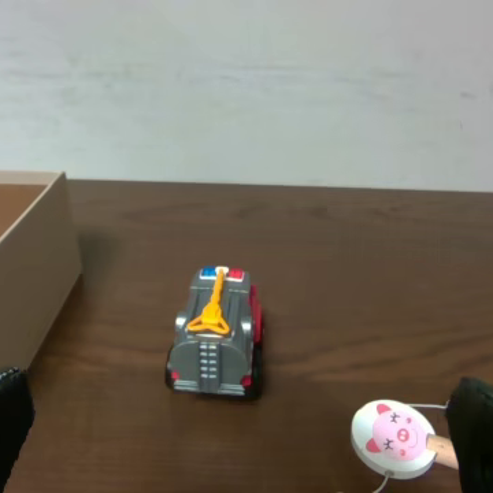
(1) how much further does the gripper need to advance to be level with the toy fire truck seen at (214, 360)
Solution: 15.4 cm ahead.
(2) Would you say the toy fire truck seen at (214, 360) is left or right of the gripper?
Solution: It's left for the toy fire truck seen at (214, 360).
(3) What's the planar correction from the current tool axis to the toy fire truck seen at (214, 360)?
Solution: The alignment correction needed for the toy fire truck seen at (214, 360) in the gripper's frame is 1.5 cm to the left and 11.3 cm down.
